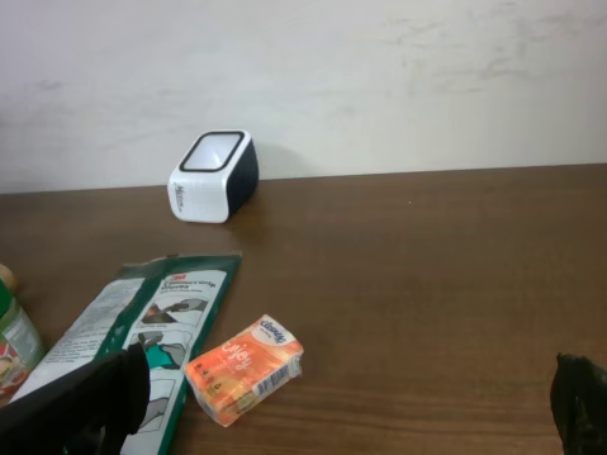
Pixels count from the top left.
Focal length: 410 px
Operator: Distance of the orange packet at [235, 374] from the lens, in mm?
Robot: 282 mm
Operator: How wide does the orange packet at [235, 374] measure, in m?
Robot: 0.048 m
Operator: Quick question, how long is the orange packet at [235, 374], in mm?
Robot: 76 mm
